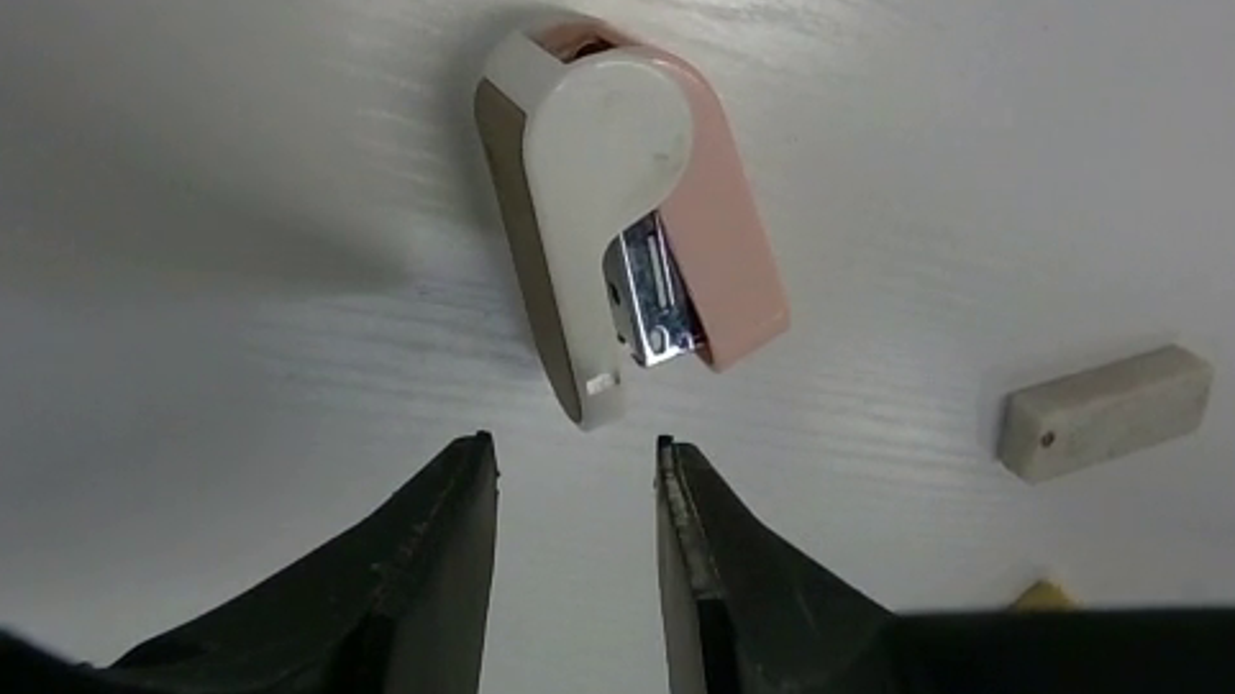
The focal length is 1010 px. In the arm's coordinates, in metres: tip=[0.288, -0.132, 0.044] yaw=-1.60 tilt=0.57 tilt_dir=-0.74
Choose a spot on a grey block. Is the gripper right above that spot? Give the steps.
Grey block: at (1064, 423)
Going straight down, the gripper lands at: (494, 350)
Gap right in the picture ≈ 0.133 m
Gap up in the picture ≈ -0.040 m
Picture right, in the arm's axes = (cos(yaw), sin(yaw)) = (cos(-1.60), sin(-1.60)) = (-0.029, -1.000)
Picture up, in the arm's axes = (-sin(yaw), cos(yaw)) = (1.000, -0.029)
Move = gap right * picture right + gap up * picture up = 0.133 * (-0.029, -1.000) + (-0.040) * (1.000, -0.029) = (-0.044, -0.132) m
Target = tip + move = (0.288, -0.132) + (-0.044, -0.132) = (0.244, -0.264) m
Length of the move = sqrt((-0.044)^2 + (-0.132)^2) = 0.139 m
Lined up (within 0.02 m)? 0.139 >= 0.02, so no
